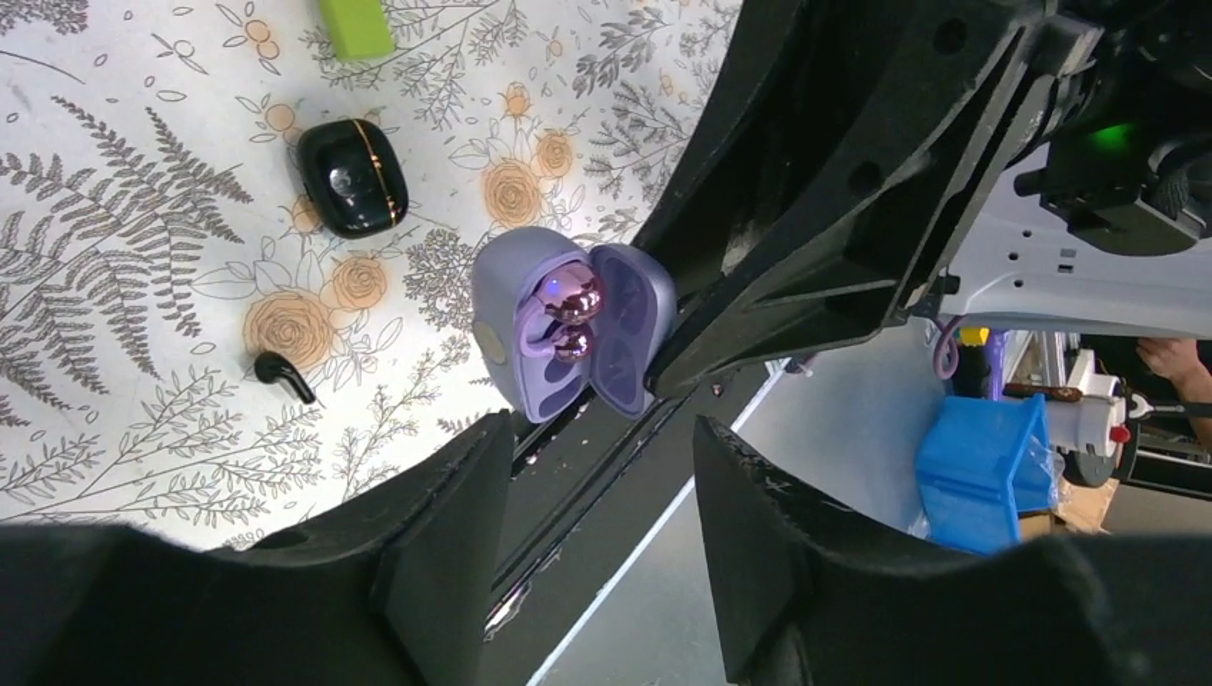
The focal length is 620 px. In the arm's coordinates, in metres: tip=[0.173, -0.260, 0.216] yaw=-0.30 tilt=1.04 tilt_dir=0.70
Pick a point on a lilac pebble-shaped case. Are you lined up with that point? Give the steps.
Lilac pebble-shaped case: at (540, 382)
Spot straight below the gripper: (322, 368)
Gap right in the picture ~ 0.007 m
Gap up in the picture ~ 0.007 m, after correcting for the viewing angle (in raw pixels, the point is below the landing spot)
Picture right, in the arm's axes = (cos(yaw), sin(yaw)) = (cos(-0.30), sin(-0.30)) = (0.955, -0.296)
Picture up, in the arm's axes = (-sin(yaw), cos(yaw)) = (0.296, 0.955)
Move = gap right * picture right + gap up * picture up = 0.007 * (0.955, -0.296) + 0.007 * (0.296, 0.955) = (0.009, 0.005) m
Target = tip + move = (0.173, -0.260) + (0.009, 0.005) = (0.182, -0.255) m
Length of the move = sqrt(0.009**2 + 0.005**2) = 0.010 m
Lined up (within 0.02 m)? 0.010 < 0.02, so yes
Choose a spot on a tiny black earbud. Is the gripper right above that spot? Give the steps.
Tiny black earbud: at (275, 370)
Spot straight below the gripper: (322, 368)
Gap right in the picture ~ -0.025 m
Gap up in the picture ~ 0.002 m
Picture right, in the arm's axes = (cos(yaw), sin(yaw)) = (cos(-0.30), sin(-0.30)) = (0.955, -0.296)
Picture up, in the arm's axes = (-sin(yaw), cos(yaw)) = (0.296, 0.955)
Move = gap right * picture right + gap up * picture up = -0.025 * (0.955, -0.296) + 0.002 * (0.296, 0.955) = (-0.023, 0.009) m
Target = tip + move = (0.173, -0.260) + (-0.023, 0.009) = (0.150, -0.251) m
Length of the move = sqrt((-0.023)**2 + 0.009**2) = 0.025 m
Lined up (within 0.02 m)? 0.025 >= 0.02, so no
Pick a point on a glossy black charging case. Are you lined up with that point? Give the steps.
Glossy black charging case: at (350, 170)
Spot straight below the gripper: (322, 368)
Gap right in the picture ~ 0.006 m
Gap up in the picture ~ 0.093 m
Picture right, in the arm's axes = (cos(yaw), sin(yaw)) = (cos(-0.30), sin(-0.30)) = (0.955, -0.296)
Picture up, in the arm's axes = (-sin(yaw), cos(yaw)) = (0.296, 0.955)
Move = gap right * picture right + gap up * picture up = 0.006 * (0.955, -0.296) + 0.093 * (0.296, 0.955) = (0.033, 0.087) m
Target = tip + move = (0.173, -0.260) + (0.033, 0.087) = (0.206, -0.173) m
Length of the move = sqrt(0.033**2 + 0.087**2) = 0.093 m
Lined up (within 0.02 m)? 0.093 >= 0.02, so no
